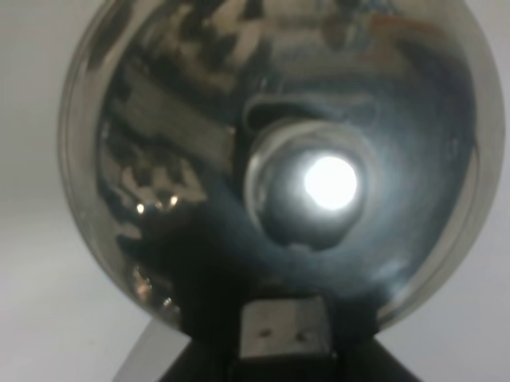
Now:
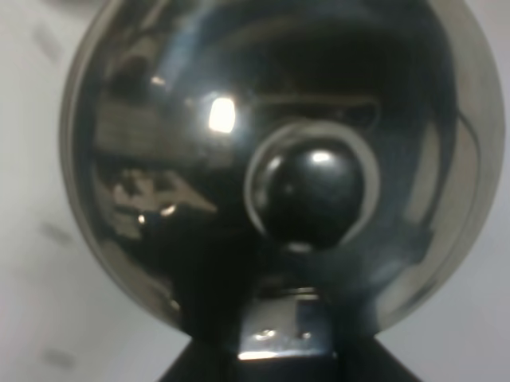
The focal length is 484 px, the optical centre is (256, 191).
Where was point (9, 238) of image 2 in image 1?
out of view
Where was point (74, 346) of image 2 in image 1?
out of view
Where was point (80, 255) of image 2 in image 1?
out of view
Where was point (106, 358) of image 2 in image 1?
out of view
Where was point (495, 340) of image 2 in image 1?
out of view
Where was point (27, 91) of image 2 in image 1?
out of view
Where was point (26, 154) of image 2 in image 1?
out of view
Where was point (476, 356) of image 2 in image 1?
out of view
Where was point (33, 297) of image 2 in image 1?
out of view
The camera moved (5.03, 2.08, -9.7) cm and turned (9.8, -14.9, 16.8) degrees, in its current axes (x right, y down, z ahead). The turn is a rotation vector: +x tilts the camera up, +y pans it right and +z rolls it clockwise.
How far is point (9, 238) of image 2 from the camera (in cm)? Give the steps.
In image 1: out of view, so can't triangulate
Estimated depth ≈ 25.3 cm
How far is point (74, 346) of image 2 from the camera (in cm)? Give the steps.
In image 1: out of view, so can't triangulate
Estimated depth ≈ 30.2 cm
